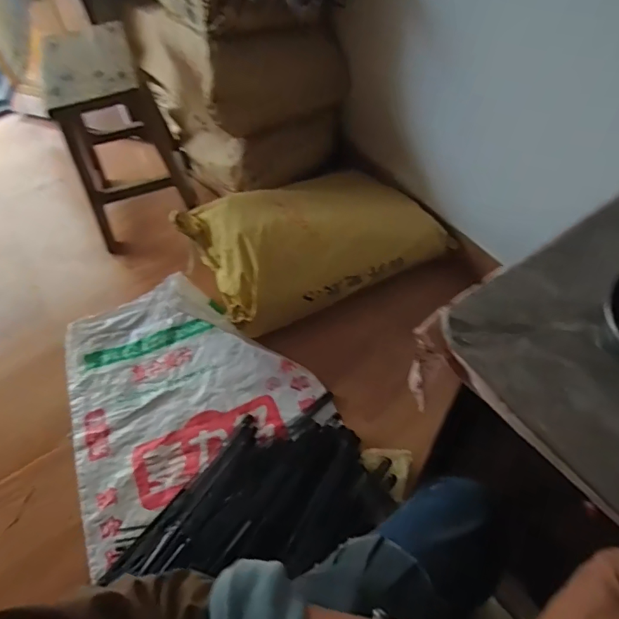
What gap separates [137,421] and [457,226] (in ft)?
3.253

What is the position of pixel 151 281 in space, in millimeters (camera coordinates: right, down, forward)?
(-533, -93, 1609)

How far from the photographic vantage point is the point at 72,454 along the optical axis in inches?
46.28

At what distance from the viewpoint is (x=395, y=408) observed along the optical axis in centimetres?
113.0

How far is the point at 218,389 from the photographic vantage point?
1263mm

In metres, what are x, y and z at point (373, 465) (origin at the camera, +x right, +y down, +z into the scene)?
(0.148, 0.360, 1.094)

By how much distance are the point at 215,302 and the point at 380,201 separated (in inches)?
21.67

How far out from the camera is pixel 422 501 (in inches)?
22.40

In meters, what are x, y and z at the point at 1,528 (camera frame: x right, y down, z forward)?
(-0.721, 0.513, 1.113)

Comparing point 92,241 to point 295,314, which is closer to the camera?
point 295,314

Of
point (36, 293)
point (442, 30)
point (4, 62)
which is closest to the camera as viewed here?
point (442, 30)

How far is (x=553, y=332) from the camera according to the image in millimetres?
412

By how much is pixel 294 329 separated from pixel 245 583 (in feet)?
3.379

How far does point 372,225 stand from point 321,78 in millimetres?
541

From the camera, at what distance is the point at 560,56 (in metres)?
0.957

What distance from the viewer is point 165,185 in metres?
1.506

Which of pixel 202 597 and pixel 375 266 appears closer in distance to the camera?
pixel 202 597

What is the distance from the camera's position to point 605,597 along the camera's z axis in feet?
0.710

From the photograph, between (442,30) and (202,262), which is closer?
(442,30)

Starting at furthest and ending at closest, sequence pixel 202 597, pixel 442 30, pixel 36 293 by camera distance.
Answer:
1. pixel 36 293
2. pixel 442 30
3. pixel 202 597

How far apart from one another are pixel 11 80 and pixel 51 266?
1.384 m

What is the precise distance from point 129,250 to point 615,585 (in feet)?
5.287

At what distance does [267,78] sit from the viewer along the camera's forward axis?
1.426 m
